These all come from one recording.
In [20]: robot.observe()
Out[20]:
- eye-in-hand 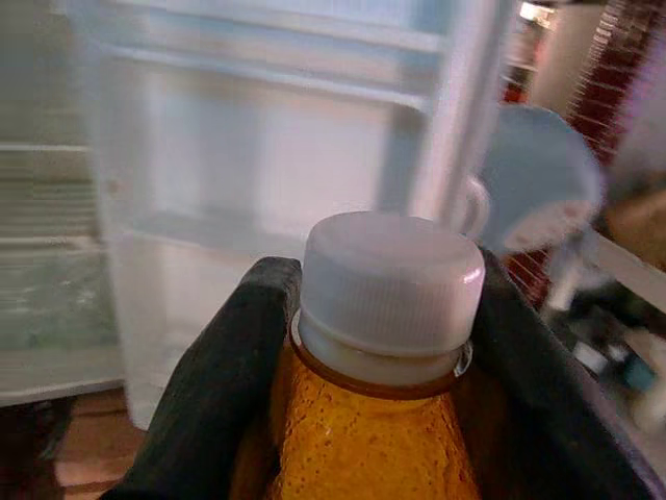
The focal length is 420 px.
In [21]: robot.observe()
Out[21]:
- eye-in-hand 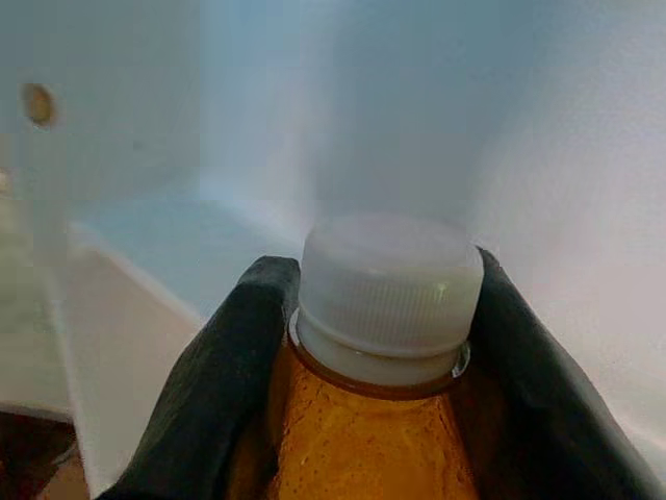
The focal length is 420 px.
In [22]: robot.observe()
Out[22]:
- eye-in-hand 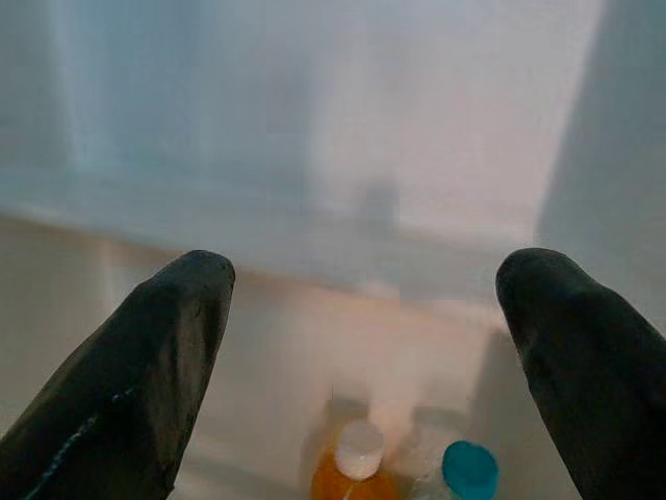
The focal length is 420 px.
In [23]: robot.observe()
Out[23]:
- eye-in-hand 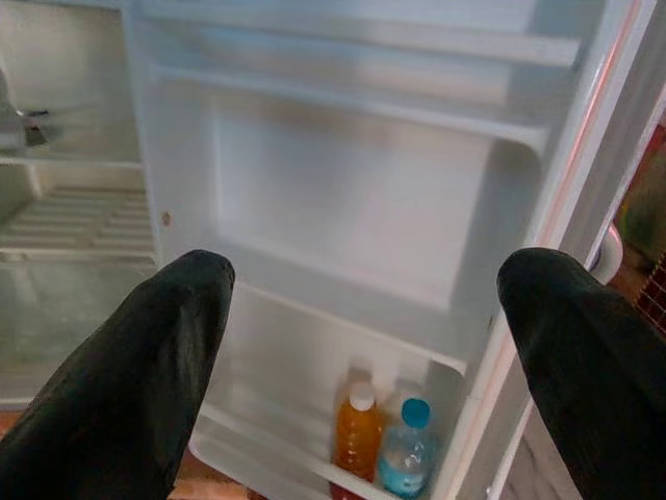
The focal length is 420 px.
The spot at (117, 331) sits 65 mm from the camera.
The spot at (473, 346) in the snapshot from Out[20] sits 70 mm from the camera.
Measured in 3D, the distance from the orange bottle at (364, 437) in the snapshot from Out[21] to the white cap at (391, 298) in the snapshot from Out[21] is 22 mm.
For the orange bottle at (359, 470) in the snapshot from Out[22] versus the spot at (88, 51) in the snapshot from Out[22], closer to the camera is the spot at (88, 51) in the snapshot from Out[22].
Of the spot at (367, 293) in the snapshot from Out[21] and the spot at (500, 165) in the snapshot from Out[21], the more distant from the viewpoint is the spot at (500, 165) in the snapshot from Out[21].
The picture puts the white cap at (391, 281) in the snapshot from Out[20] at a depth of 59 mm.
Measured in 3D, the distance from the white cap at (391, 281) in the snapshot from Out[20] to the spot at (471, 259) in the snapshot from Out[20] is 15 mm.
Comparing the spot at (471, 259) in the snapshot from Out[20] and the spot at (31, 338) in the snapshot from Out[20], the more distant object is the spot at (31, 338) in the snapshot from Out[20].
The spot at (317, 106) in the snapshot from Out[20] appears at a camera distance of 407 mm.
